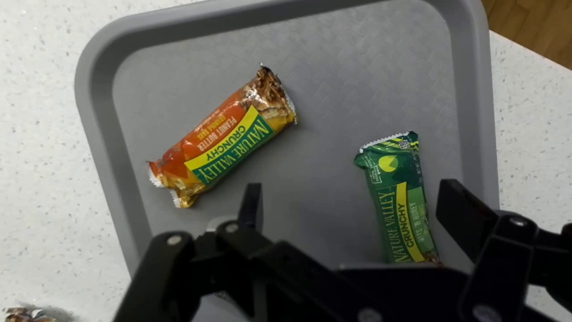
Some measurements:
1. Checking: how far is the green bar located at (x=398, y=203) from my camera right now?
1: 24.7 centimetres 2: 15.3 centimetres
1
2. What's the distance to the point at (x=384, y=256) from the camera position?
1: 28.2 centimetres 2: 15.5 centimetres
1
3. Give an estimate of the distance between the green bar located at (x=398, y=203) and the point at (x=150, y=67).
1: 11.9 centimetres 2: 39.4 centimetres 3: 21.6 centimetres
3
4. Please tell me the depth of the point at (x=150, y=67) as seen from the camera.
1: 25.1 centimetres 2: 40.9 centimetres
1
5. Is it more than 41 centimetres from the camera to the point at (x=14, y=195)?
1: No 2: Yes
1
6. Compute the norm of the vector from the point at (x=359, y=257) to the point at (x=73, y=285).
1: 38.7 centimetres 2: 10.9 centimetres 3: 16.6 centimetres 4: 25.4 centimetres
4
